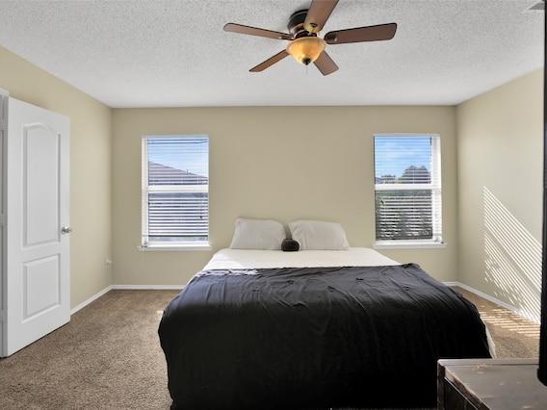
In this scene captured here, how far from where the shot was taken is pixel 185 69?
306 cm

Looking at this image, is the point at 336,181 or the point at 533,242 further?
the point at 336,181

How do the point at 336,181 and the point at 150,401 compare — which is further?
the point at 336,181

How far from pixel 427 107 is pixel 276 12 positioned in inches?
123

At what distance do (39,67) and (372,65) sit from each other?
333 centimetres

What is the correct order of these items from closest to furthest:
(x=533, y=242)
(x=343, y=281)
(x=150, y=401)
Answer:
(x=150, y=401), (x=343, y=281), (x=533, y=242)

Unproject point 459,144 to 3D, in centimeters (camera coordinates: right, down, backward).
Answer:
(265, -86, -435)

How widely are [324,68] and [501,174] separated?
268 centimetres

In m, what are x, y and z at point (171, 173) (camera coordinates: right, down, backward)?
(-1.47, -0.45, -4.40)

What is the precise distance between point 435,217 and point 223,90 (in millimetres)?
3437

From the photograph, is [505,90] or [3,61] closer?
[3,61]

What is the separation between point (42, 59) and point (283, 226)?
3.19m

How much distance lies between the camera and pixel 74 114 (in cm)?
356

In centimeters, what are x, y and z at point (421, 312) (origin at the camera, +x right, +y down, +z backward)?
(89, 65, -185)

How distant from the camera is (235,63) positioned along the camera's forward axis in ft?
9.63

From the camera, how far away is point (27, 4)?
6.73 feet

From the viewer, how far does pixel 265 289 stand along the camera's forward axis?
6.93 ft

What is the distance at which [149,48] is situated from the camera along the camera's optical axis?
264 centimetres

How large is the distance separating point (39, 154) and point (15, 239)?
0.82 metres

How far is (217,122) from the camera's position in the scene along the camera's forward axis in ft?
14.2

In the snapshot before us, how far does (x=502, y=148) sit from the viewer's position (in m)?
3.62

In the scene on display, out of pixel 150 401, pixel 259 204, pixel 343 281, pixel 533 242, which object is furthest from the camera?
pixel 259 204

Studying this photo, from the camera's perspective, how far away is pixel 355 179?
14.3 ft
